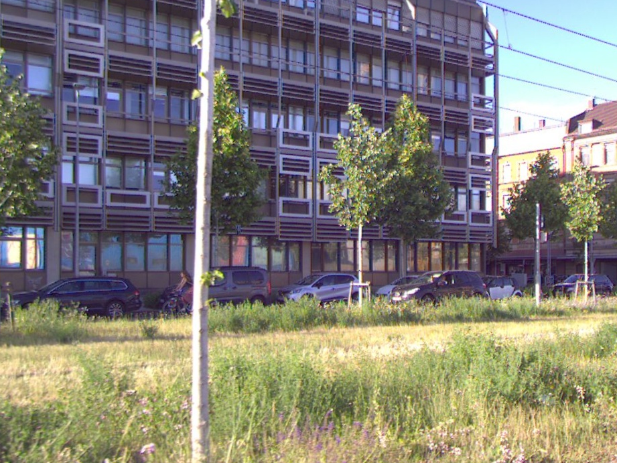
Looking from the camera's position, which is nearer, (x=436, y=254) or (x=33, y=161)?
(x=33, y=161)

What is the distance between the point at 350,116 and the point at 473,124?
1157 inches

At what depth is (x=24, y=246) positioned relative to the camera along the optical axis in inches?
1269

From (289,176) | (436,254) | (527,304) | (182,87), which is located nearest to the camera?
(182,87)

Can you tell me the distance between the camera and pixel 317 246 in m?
45.4

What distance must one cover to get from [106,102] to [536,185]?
26278 millimetres

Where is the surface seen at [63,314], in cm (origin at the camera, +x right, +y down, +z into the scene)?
(-527, 173, 1451)

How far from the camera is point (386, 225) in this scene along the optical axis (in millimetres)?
35997

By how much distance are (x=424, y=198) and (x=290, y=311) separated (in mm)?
19817

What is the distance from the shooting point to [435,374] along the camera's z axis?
7.11 m

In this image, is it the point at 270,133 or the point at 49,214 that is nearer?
the point at 49,214

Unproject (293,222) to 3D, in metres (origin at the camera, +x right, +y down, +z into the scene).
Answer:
(-0.91, -0.51, 41.33)

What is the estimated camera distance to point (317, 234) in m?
41.1

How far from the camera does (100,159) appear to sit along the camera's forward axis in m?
35.2

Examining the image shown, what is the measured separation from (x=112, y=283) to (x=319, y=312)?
1119 centimetres

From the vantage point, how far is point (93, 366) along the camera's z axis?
6.45 metres

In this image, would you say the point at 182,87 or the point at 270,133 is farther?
the point at 270,133

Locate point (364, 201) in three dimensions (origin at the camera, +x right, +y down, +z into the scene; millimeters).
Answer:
(1716, -870, 19775)

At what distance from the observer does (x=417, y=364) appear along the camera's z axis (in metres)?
6.91

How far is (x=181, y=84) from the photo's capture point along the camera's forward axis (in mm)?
4298

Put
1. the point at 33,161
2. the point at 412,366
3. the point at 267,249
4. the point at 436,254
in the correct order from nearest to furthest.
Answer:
1. the point at 412,366
2. the point at 33,161
3. the point at 267,249
4. the point at 436,254

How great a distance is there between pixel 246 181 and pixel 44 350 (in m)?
21.7

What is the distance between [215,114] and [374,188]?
12.0m
